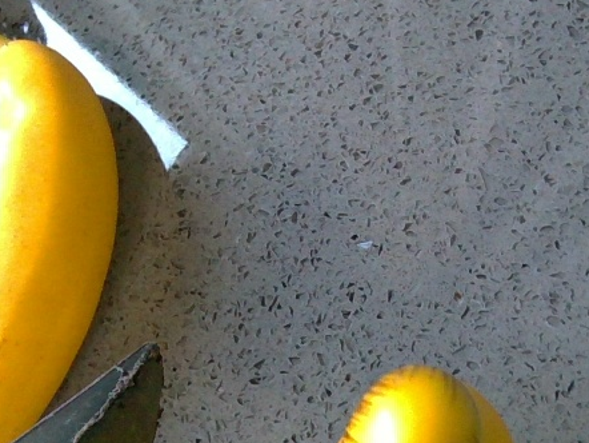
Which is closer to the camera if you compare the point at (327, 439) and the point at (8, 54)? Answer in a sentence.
When the point at (327, 439) and the point at (8, 54) are compared by distance to the camera, the closer is the point at (327, 439).
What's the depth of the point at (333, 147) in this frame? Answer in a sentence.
The point at (333, 147) has a depth from the camera of 17.0 cm.
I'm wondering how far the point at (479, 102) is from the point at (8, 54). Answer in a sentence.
The 3D distance between the point at (8, 54) and the point at (479, 102) comes to 14.5 cm.
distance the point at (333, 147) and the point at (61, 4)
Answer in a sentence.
The 3D distance between the point at (333, 147) and the point at (61, 4) comes to 12.5 cm.
